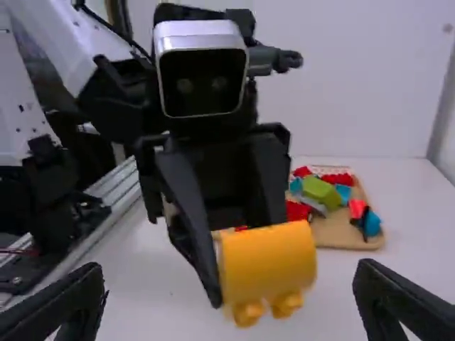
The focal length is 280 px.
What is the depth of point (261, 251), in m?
0.118
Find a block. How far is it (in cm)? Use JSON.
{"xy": [266, 258], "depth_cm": 11.7}
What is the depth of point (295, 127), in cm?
76.9
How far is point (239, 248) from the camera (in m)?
0.118
